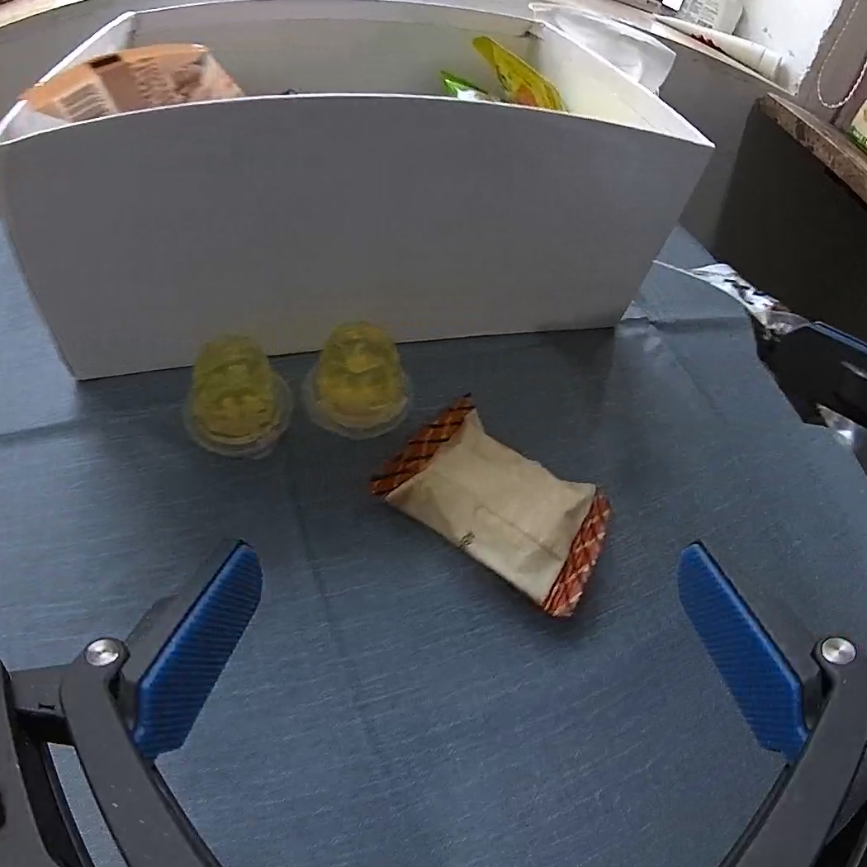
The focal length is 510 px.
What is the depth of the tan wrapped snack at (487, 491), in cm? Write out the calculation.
Physical size ≈ 8.4 cm
Edges: (410, 437), (594, 568)
Size in the image = sqrt((594 - 410)^2 + (568 - 437)^2) = 226 px
Distance = focal length * physical size / size in the image = 510 * 8.4 / 226 = 19.0 cm
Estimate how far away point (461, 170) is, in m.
0.17
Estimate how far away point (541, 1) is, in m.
0.36
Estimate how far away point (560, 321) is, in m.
0.26
